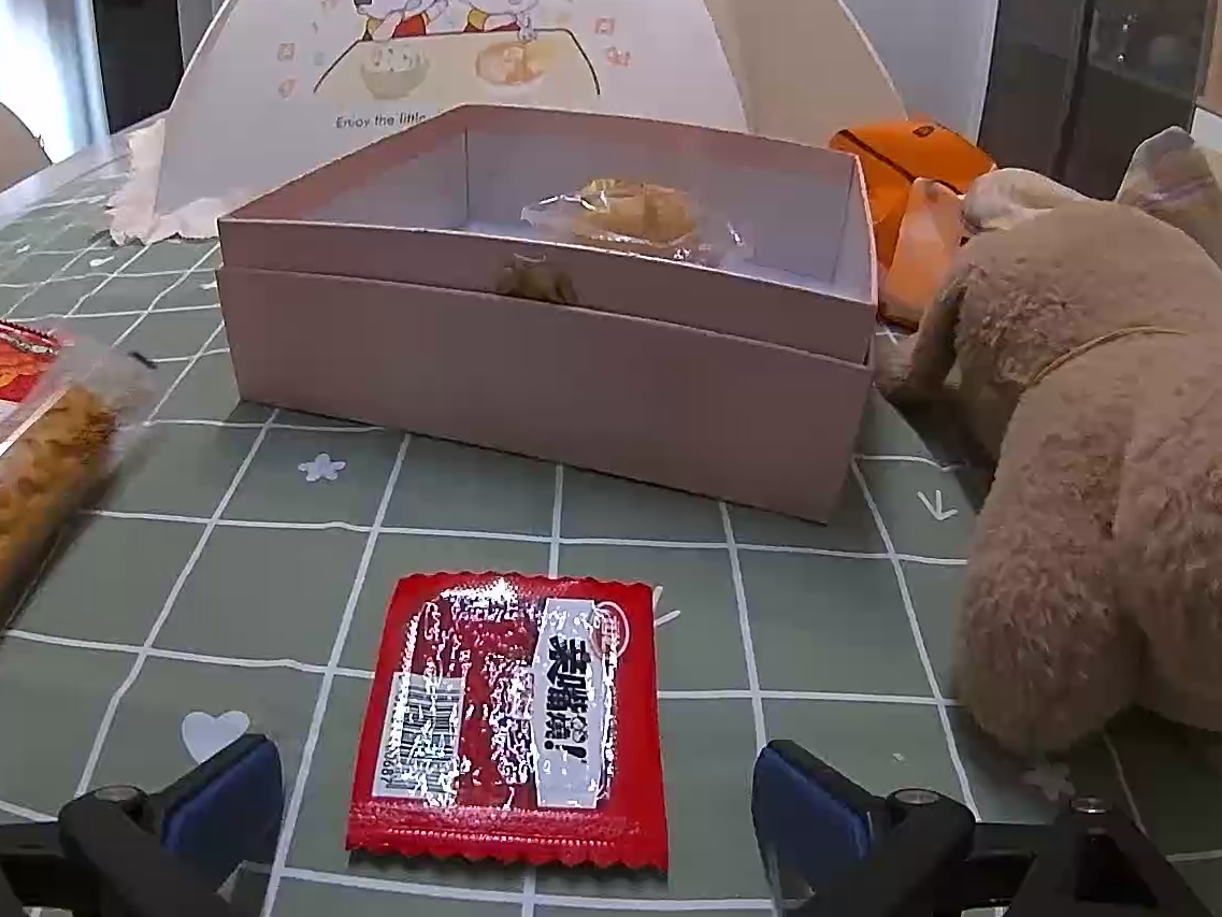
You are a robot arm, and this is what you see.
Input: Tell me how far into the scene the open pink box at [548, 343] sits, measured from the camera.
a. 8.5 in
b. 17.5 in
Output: a
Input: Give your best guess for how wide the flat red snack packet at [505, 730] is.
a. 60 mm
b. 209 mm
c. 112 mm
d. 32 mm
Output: a
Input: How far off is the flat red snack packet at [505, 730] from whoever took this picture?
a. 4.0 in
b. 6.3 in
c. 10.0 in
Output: b
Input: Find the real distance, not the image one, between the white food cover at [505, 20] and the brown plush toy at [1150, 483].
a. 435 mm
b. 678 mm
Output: a
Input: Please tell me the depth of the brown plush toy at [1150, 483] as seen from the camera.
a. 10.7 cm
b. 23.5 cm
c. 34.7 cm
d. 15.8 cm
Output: a
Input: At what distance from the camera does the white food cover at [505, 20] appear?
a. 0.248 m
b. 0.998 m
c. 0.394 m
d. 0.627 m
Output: c
